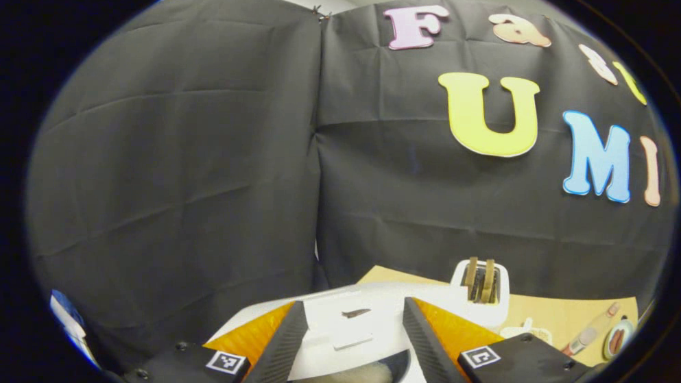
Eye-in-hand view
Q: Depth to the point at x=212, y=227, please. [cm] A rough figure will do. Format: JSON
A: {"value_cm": 51}
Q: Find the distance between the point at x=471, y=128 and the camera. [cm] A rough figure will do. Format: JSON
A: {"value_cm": 49}
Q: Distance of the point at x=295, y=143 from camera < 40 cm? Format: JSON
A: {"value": false}
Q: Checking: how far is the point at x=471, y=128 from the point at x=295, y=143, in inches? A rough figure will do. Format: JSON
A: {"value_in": 21}
